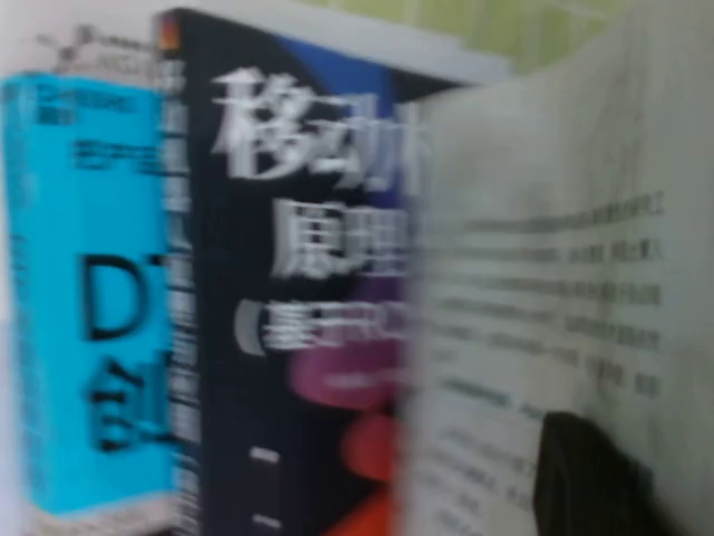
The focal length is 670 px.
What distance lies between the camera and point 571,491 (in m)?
0.088

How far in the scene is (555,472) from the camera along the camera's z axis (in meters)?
0.102

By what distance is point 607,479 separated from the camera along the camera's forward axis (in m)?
0.090

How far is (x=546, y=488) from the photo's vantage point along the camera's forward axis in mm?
109

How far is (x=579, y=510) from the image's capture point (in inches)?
3.28

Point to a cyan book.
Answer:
(90,303)

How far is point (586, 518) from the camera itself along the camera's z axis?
0.081 meters
